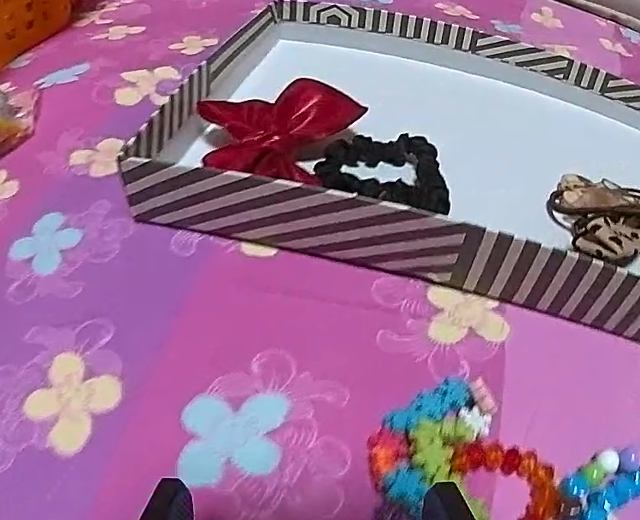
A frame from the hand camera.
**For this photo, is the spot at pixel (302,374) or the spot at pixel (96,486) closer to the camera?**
the spot at pixel (96,486)

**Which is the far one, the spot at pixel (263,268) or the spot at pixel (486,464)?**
the spot at pixel (263,268)

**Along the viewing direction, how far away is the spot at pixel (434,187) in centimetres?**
24.3 cm

